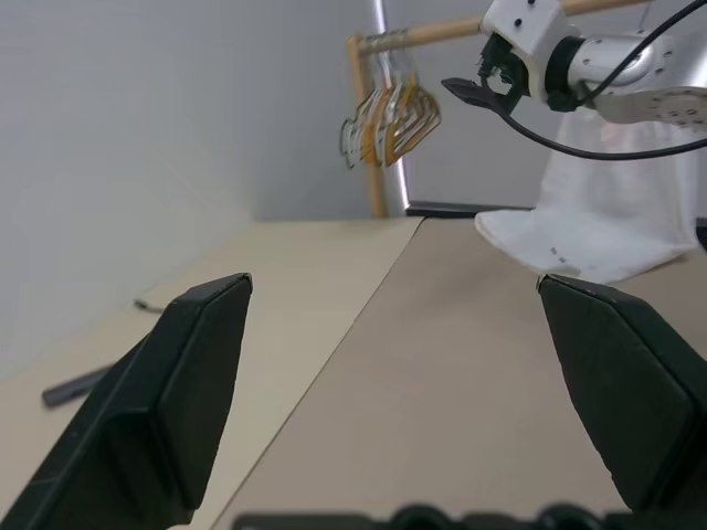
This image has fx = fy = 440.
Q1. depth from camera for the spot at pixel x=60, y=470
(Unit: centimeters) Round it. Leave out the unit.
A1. 5

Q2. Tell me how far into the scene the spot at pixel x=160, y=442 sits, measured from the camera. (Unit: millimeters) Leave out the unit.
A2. 62

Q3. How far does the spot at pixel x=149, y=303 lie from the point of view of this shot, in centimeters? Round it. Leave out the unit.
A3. 67

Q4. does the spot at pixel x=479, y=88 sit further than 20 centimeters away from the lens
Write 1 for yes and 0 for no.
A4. 1

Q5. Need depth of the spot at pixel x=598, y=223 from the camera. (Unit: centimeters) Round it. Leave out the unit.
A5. 64

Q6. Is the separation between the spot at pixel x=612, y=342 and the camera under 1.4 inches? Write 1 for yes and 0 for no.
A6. 0

